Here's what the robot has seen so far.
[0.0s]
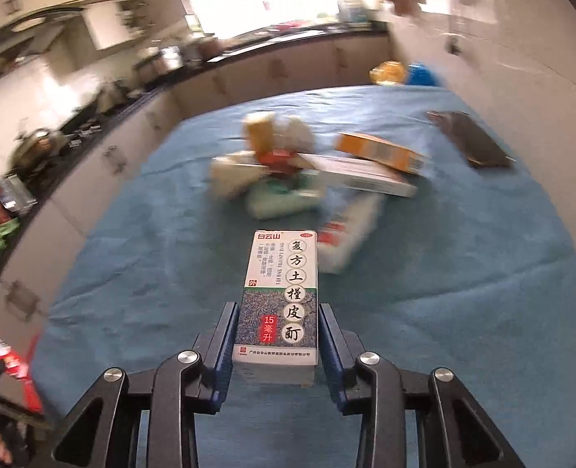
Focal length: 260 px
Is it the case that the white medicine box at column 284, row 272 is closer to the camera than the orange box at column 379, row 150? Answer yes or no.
yes
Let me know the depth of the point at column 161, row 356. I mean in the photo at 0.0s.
Along the camera's viewing axis, the point at column 161, row 356 is 18.5 cm out.
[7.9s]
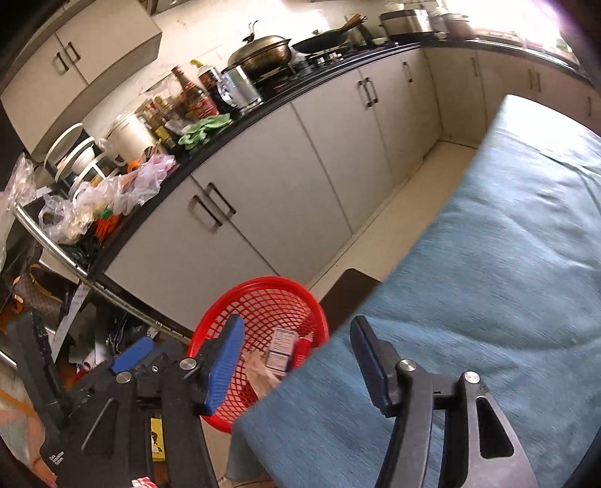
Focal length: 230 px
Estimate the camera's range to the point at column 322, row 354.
From the lens, the point at column 322, row 354 is about 14.4 cm away.
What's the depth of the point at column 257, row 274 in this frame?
The distance between the lens and the point at column 257, row 274 is 84.1 cm.
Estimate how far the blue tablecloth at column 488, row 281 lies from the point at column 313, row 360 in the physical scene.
From the point at column 313, row 360 to the blue tablecloth at column 488, row 281 it is 13.3 cm.
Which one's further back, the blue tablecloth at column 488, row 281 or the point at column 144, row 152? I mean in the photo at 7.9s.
Of the blue tablecloth at column 488, row 281 and the point at column 144, row 152, the one sitting further away is the point at column 144, row 152.
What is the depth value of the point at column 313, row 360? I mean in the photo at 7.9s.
The point at column 313, row 360 appears at a camera distance of 14.4 cm.
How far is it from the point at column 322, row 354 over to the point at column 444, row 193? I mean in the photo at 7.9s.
The distance from the point at column 322, row 354 to the point at column 444, row 193 is 125.1 cm.
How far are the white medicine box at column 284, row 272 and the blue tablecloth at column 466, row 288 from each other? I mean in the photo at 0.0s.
A string stretched from the white medicine box at column 284, row 272 to the blue tablecloth at column 466, row 288 would measure 15.9 cm.
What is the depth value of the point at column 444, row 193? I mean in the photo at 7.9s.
From the look of it, the point at column 444, row 193 is 102.1 cm from the camera.
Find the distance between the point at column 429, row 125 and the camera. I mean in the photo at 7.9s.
The point at column 429, row 125 sits 109.9 cm from the camera.
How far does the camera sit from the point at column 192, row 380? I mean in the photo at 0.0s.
Relative to the camera, the point at column 192, row 380 sits at a depth of 6.6 cm.
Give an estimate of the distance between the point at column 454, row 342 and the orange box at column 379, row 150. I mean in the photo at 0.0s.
From the point at column 454, row 342 to the orange box at column 379, row 150 it is 20.5 cm.
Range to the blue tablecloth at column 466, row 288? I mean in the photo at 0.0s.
The range from the camera to the blue tablecloth at column 466, row 288 is 16.6 cm.
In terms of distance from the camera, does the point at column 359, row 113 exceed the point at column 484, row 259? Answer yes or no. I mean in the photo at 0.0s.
yes
